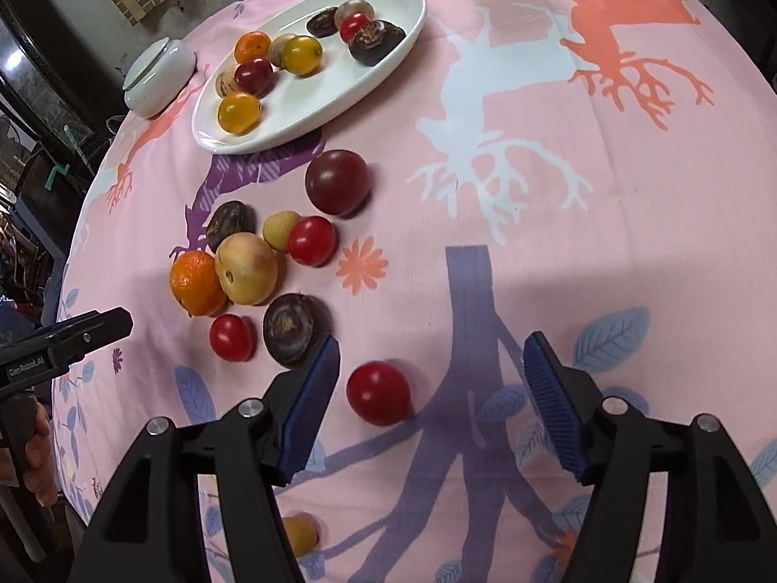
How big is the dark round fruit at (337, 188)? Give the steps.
True size: about 4.0 cm
Edges: (337, 149), (337, 215)
Size in the image = 215 - 149 = 66 px
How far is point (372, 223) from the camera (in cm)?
20.8
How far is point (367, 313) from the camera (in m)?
0.188
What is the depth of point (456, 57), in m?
0.247
